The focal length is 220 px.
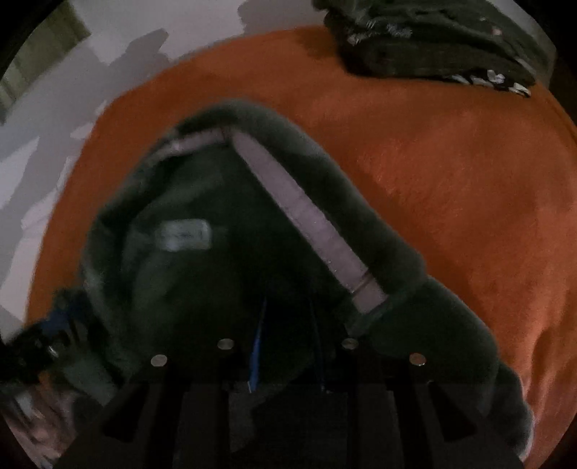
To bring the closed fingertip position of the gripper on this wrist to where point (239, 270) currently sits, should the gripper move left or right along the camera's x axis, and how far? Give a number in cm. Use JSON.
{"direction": "left", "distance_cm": 2.9}

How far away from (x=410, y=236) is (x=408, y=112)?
0.141 meters

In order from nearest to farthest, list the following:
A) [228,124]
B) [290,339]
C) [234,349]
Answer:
[234,349] → [290,339] → [228,124]

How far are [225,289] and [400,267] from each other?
9.8cm

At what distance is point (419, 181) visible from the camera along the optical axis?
14.1 cm

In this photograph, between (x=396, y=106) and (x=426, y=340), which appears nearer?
(x=426, y=340)

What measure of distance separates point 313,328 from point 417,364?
4.7 cm

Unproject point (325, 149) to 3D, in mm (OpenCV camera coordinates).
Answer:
(33, -80, 174)

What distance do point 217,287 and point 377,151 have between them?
15.8cm

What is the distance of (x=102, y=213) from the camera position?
0.154 m

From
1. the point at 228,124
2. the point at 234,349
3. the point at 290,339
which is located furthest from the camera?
the point at 228,124

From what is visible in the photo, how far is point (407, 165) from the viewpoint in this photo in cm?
14.9

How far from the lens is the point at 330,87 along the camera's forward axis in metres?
0.212

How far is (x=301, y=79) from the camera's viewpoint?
9.26 inches

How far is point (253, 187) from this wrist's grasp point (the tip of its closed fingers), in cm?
7.9

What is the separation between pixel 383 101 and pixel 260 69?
220 mm

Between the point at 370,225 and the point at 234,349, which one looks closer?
the point at 234,349

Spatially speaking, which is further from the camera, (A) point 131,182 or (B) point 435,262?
(A) point 131,182

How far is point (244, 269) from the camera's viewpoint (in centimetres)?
12.8

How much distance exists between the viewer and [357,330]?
0.102 meters

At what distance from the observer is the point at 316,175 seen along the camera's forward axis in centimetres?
12.1

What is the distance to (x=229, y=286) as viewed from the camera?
0.126 meters

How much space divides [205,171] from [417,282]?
16.4 centimetres

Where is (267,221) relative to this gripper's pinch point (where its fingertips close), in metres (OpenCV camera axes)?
(-0.013, -0.050, 0.003)

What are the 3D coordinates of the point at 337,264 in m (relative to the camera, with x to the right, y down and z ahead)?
(0.026, 0.010, 0.111)

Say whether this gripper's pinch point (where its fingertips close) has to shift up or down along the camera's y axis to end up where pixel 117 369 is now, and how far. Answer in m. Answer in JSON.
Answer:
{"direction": "down", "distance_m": 0.057}

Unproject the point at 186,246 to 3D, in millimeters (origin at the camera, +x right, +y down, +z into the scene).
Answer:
(-69, 2, 143)
